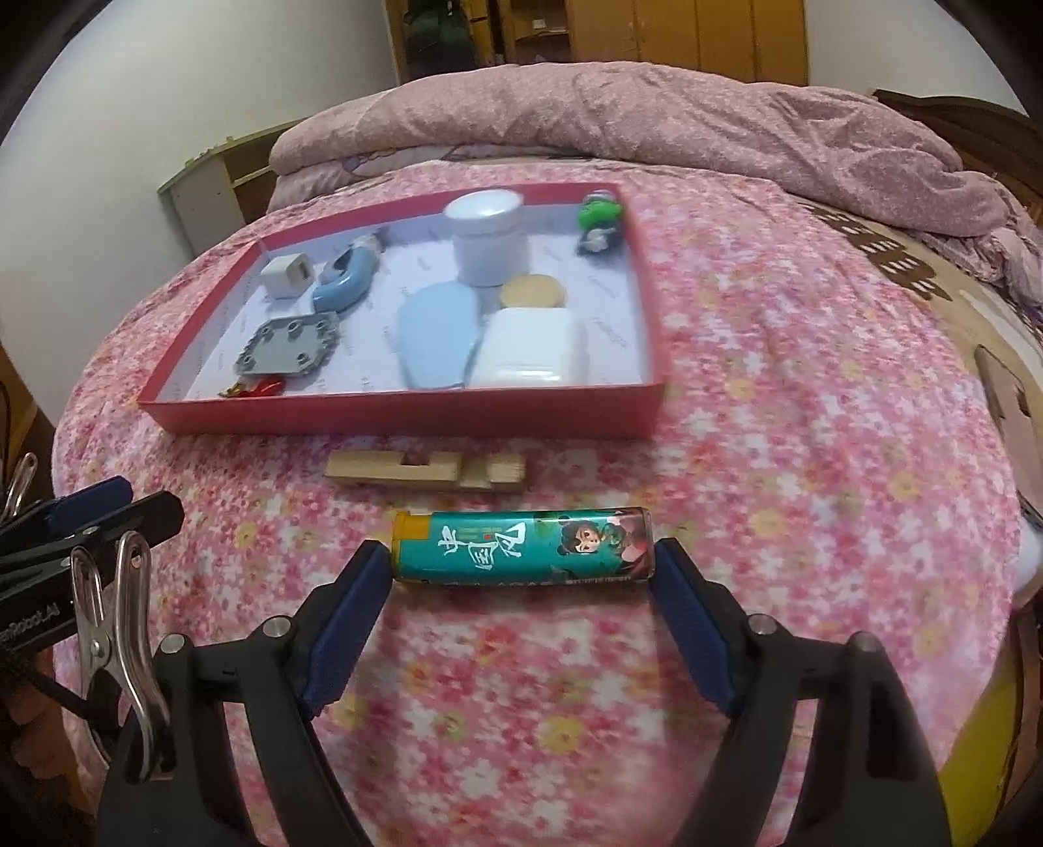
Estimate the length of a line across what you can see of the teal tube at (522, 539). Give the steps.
True size ≈ 2.2 cm
Endpoints: (522, 512), (523, 586)
Size in pixels = sqrt((523 - 522)^2 + (586 - 512)^2) = 74 px
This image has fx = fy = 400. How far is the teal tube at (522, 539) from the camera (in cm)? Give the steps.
Distance = focal length * true size / size in pixels = 400 * 2.2 / 74 = 11.9 cm
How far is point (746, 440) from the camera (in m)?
0.14
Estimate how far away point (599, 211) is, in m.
0.20
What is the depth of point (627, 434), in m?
0.14
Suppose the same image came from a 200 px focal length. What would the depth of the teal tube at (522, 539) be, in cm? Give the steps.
Distance = focal length * true size / size in pixels = 200 * 2.2 / 74 = 5.9 cm
